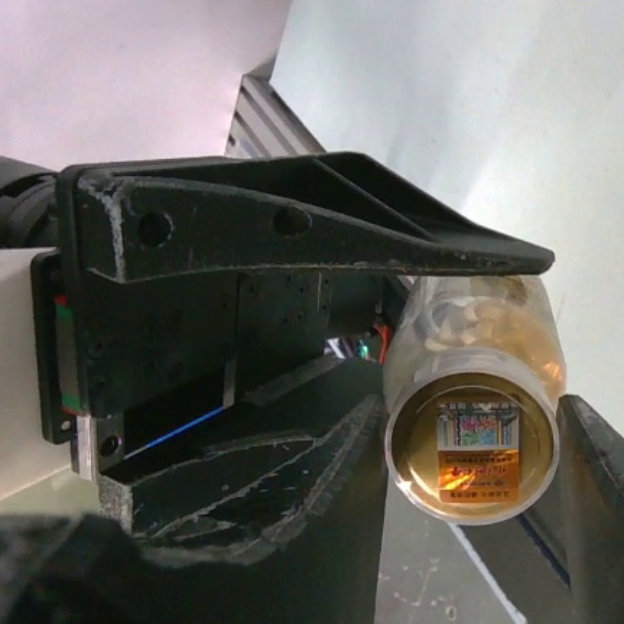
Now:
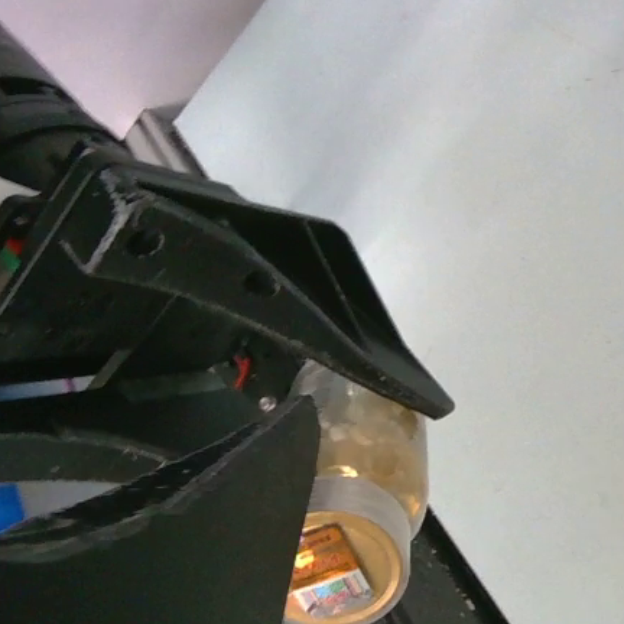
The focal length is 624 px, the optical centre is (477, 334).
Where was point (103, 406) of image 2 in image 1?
moved
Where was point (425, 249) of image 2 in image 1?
[535, 179]
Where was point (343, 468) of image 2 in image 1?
moved
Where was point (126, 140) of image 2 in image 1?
[237, 114]
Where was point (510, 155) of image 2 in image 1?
[613, 33]
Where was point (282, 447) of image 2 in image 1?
on the gripper
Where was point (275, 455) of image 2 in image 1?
on the gripper
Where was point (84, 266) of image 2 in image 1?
moved
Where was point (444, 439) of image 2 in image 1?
[597, 401]
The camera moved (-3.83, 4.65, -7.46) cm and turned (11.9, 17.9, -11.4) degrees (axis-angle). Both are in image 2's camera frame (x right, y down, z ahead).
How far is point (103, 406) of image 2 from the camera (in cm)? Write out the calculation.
Match in image 1: it moved, so can't triangulate
Depth by eye ≈ 18.1 cm
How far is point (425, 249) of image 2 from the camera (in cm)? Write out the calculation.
Match in image 1: (535, 179)
Lens distortion: small
Corrected for the turn = (535, 179) rotated by (-11.9, -17.9, 11.4) degrees = (356, 305)
Parallax in x = 356 - 425 = -69 px
Pixels from centre = 356 - 477 = -121 px
Depth = (focal length × move right - pixels from centre × move ahead) / parallax = (624 × (-3.83) - (-121) × (-7.46)) / (-69) = (-2389.92 - 902.66) / (-69) = -3292.58 / (-69) = 47.7 cm
